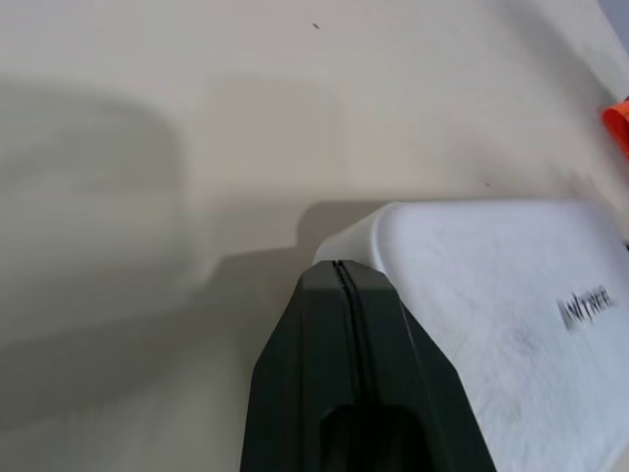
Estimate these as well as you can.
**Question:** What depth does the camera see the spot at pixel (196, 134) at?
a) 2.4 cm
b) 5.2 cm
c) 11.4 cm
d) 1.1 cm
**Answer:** c

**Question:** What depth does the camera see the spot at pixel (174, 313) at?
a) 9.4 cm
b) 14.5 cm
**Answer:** a

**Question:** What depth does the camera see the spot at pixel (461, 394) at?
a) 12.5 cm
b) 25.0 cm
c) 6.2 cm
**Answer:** c

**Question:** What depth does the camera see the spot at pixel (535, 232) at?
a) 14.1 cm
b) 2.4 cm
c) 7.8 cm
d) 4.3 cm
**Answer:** a

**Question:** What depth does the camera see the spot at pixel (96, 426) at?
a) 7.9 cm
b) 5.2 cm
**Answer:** a

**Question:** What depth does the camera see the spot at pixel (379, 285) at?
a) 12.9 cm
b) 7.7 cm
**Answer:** b

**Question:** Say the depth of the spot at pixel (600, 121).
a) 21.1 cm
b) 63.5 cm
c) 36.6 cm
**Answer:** c

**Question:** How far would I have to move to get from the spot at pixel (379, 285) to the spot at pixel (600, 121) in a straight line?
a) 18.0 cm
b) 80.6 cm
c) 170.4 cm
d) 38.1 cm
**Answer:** d

